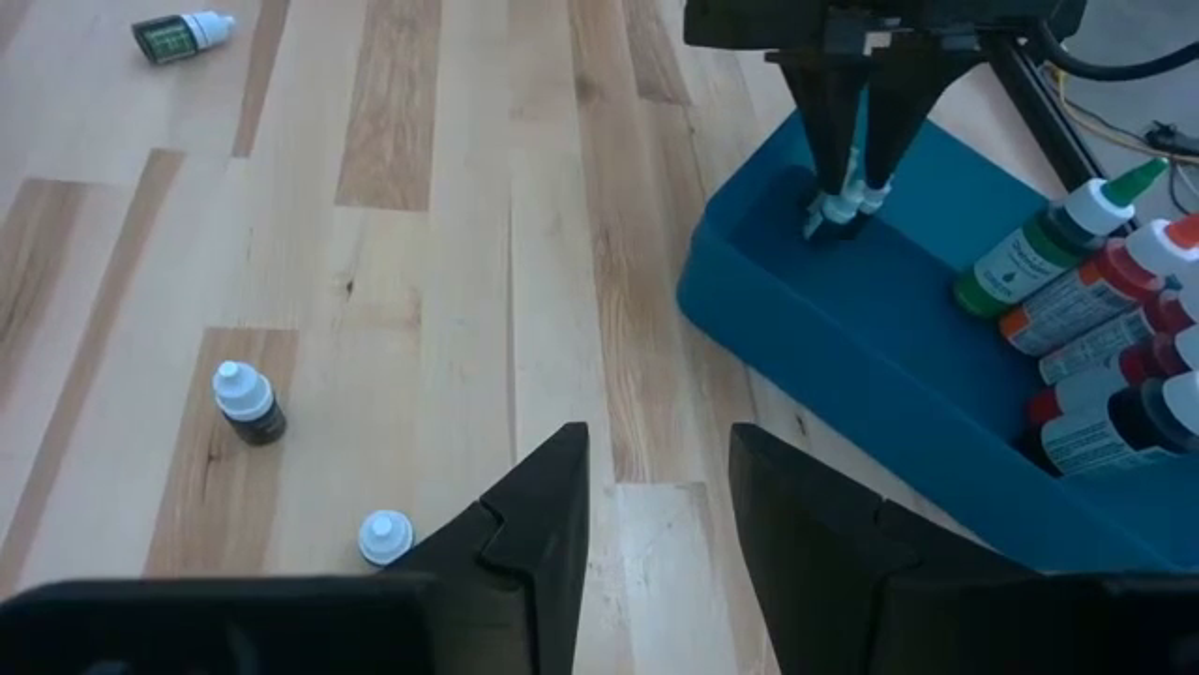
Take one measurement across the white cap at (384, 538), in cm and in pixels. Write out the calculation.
Actual span ≈ 1.8 cm
Endpoints: (358, 538), (413, 538)
Apparent span = 413 − 358 = 55 px
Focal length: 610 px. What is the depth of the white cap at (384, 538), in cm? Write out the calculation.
Distance from the camera = focal length × actual span ÷ apparent span = 610 × 1.8 ÷ 55 = 20.0 cm
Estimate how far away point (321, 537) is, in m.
0.233
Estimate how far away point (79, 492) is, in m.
0.221
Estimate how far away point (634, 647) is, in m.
0.241
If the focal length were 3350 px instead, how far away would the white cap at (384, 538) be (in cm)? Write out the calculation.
Distance from the camera = focal length × actual span ÷ apparent span = 3350 × 1.8 ÷ 55 = 109.6 cm
